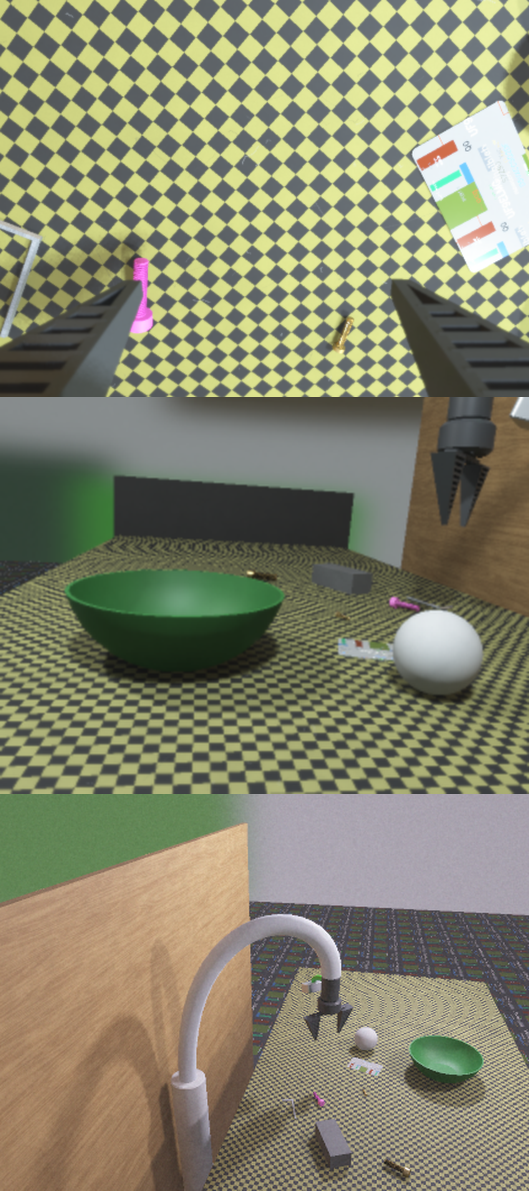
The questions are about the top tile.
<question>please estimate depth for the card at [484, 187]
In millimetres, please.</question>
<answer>241 millimetres</answer>
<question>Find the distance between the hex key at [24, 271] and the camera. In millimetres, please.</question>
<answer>248 millimetres</answer>
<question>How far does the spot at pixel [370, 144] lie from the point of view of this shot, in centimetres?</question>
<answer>23.3 centimetres</answer>
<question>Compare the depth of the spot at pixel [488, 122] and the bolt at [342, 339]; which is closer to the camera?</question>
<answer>the spot at pixel [488, 122]</answer>
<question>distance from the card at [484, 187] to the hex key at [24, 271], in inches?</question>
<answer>10.3 inches</answer>
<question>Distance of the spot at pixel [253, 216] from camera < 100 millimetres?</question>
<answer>no</answer>
